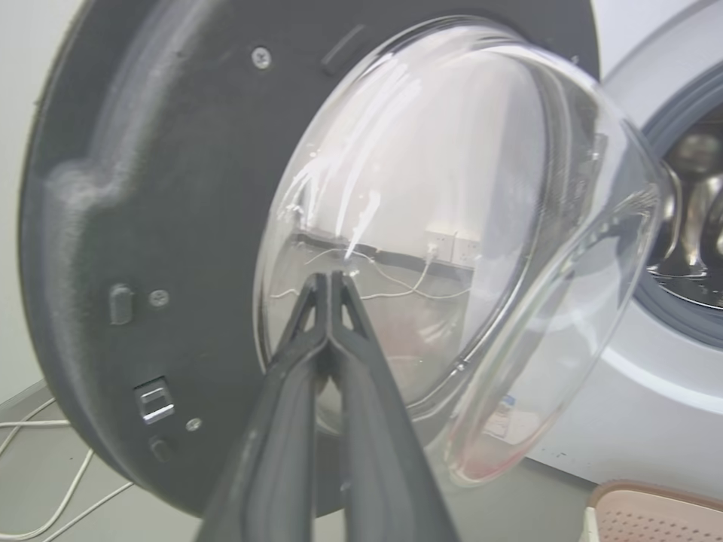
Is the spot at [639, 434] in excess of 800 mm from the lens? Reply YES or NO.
NO
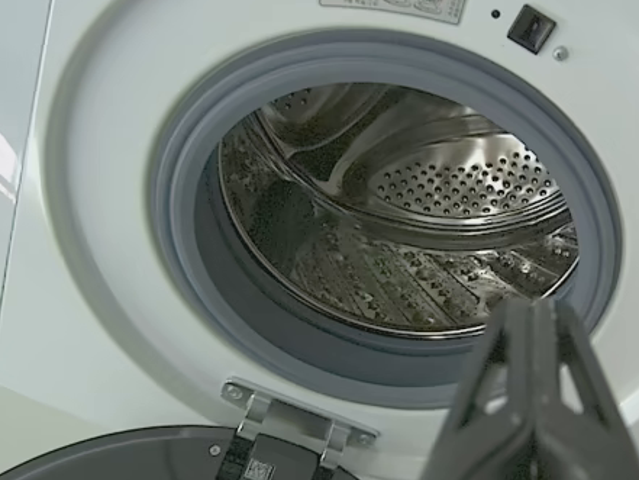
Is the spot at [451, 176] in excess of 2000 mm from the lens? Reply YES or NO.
NO
